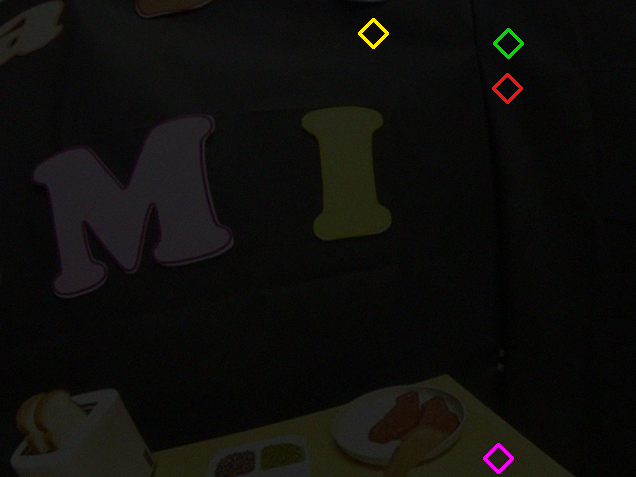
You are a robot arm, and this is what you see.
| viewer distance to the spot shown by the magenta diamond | 425 mm |
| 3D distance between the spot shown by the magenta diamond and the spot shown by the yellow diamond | 1010 mm |
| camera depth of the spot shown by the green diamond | 880 mm |
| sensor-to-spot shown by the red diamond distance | 895 mm |
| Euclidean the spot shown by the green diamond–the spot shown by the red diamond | 158 mm |
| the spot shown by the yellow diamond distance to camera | 886 mm |
